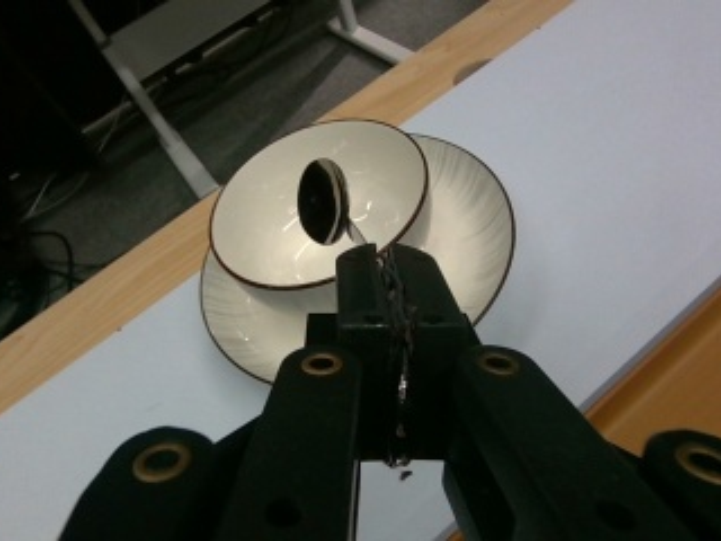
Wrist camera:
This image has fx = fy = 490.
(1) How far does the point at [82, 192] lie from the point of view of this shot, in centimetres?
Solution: 169.4
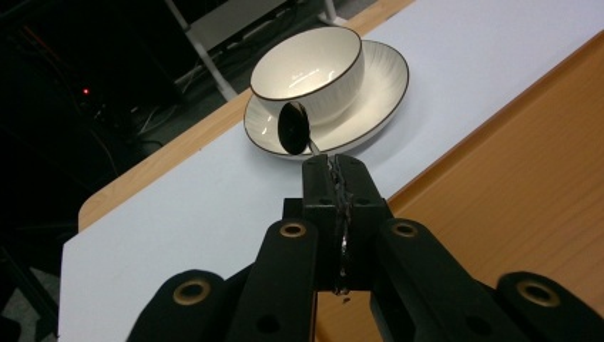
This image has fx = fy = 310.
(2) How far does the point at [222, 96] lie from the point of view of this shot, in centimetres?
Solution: 181.4
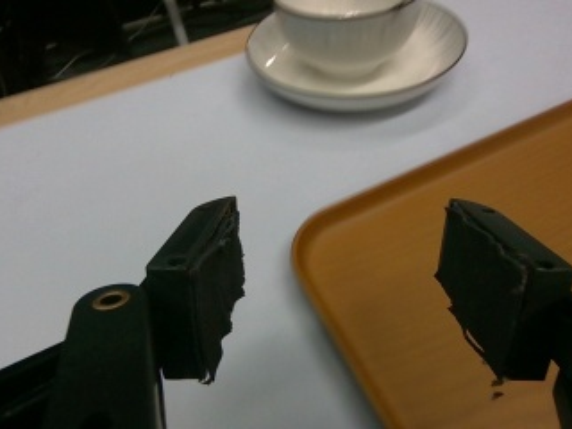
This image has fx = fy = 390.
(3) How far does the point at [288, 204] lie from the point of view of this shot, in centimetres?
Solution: 25.2
